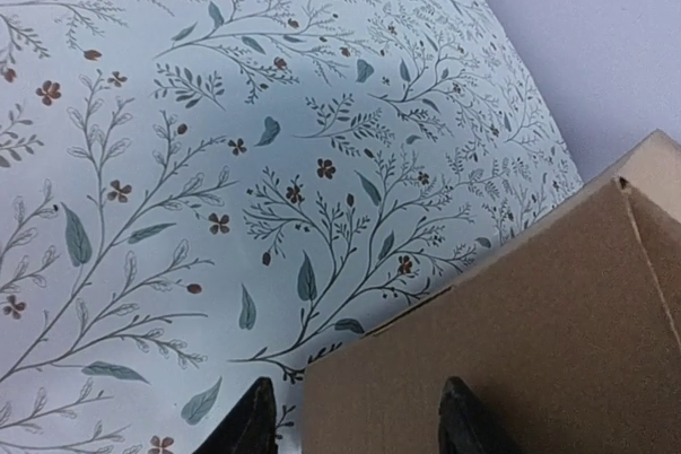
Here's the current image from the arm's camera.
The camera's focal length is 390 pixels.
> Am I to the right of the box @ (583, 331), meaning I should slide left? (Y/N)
N
